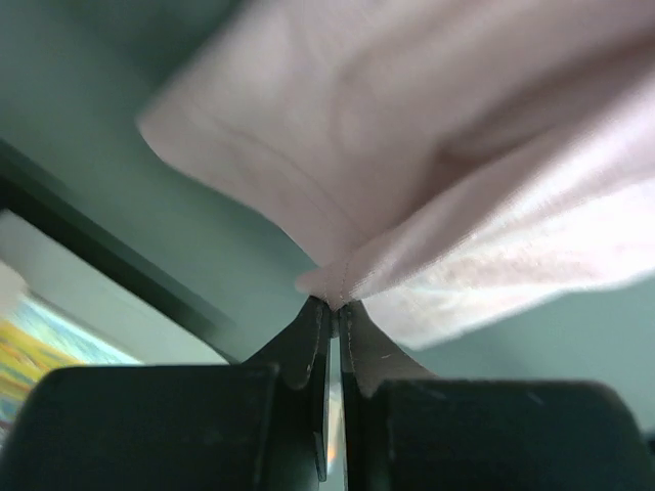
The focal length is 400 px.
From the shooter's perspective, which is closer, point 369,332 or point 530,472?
point 530,472

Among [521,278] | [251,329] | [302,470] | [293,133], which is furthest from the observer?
[251,329]

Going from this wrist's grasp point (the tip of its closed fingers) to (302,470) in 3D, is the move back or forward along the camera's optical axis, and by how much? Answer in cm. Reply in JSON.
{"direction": "back", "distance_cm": 8.8}

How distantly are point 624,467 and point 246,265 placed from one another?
189 millimetres

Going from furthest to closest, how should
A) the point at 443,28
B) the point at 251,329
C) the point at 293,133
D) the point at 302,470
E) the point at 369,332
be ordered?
1. the point at 251,329
2. the point at 293,133
3. the point at 443,28
4. the point at 369,332
5. the point at 302,470

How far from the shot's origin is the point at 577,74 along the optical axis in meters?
0.13

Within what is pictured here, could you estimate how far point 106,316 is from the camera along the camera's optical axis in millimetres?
180

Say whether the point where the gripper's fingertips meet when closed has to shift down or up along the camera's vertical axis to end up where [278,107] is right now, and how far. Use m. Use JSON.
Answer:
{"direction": "up", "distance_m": 0.069}

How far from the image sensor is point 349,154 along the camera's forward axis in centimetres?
15.5

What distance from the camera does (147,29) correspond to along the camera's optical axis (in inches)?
5.42

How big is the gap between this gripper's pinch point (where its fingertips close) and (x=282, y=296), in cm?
7.4

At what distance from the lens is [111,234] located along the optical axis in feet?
0.66

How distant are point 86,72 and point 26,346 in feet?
0.42

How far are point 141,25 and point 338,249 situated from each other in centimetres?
11.3

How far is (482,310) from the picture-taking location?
0.641ft

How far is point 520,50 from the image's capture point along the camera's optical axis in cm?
12.6

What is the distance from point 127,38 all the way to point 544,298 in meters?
0.21

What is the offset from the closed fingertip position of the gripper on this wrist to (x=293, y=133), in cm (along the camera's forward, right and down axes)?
(0.2, -1.6, -6.2)

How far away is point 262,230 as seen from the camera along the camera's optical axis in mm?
191

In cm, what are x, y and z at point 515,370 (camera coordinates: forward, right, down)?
(23.7, 10.9, 7.5)

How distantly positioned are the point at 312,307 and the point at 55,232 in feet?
0.53

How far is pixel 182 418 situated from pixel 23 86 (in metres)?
0.18

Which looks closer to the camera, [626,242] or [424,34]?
[424,34]

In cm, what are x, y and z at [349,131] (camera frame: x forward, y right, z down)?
(14.9, 0.6, -4.3)

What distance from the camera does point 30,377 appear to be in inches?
8.00

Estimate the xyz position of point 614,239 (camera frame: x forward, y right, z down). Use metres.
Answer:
(0.159, 0.113, -0.003)

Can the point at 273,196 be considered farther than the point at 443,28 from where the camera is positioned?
Yes
